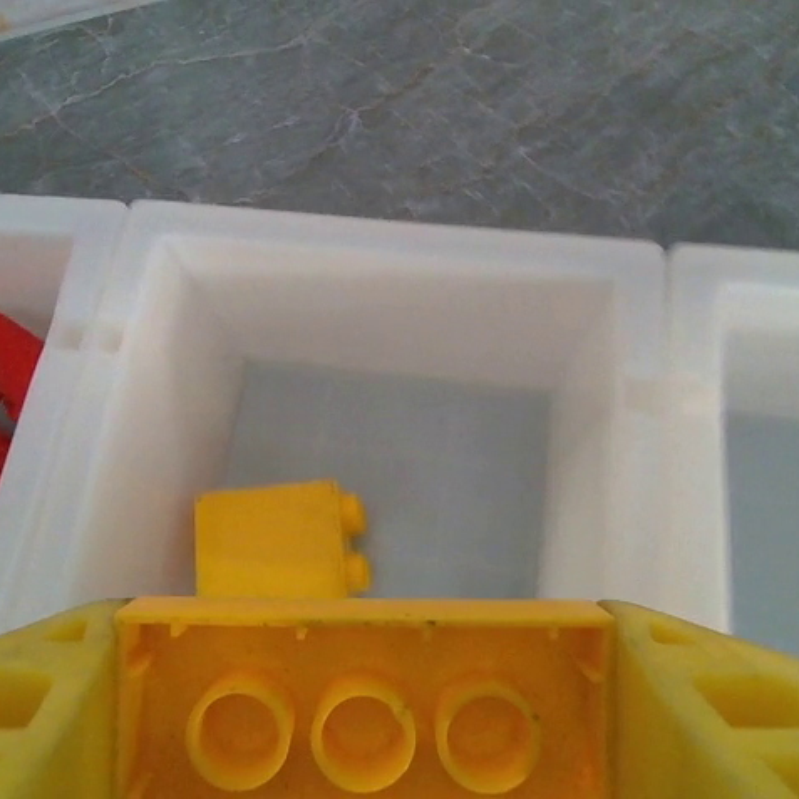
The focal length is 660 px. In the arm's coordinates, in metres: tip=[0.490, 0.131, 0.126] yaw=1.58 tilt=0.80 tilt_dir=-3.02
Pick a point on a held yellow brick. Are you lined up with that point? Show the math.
Held yellow brick: pixel (365, 707)
Going straight down, the gripper lands at: (376, 637)
Offset right in the image ≈ 0.000 m
Offset up in the image ≈ -0.008 m
Image right, in the arm's axes = (cos(yaw), sin(yaw)) = (cos(1.58), sin(1.58)) = (-0.009, 1.000)
Image up, in the arm's axes = (-sin(yaw), cos(yaw)) = (-1.000, -0.009)
Move = offset right × image right + offset up × image up = 0.000 × (-0.009, 1.000) + (-0.008) × (-1.000, -0.009) = (0.008, 0.000) m
Goal = tip + move = (0.490, 0.131) + (0.008, 0.000) = (0.498, 0.131) m
Distance to move = √(0.008² + 0.000²) = 0.008 m
Lined up (within 0.02 m)? 0.008 < 0.02, so yes
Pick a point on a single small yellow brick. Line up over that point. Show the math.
Single small yellow brick: pixel (280, 541)
Going straight down, the gripper lands at: (376, 637)
Offset right in the image ≈ -0.033 m
Offset up in the image ≈ 0.022 m
Image right, in the arm's axes = (cos(yaw), sin(yaw)) = (cos(1.58), sin(1.58)) = (-0.009, 1.000)
Image up, in the arm's axes = (-sin(yaw), cos(yaw)) = (-1.000, -0.009)
Move = offset right × image right + offset up × image up = -0.033 × (-0.009, 1.000) + 0.022 × (-1.000, -0.009) = (-0.022, -0.033) m
Goal = tip + move = (0.490, 0.131) + (-0.022, -0.033) = (0.468, 0.098) m
Distance to move = √((-0.022)² + (-0.033)²) = 0.040 m
Lined up before the move (within 0.02 m)? 0.040 ≥ 0.02, so no
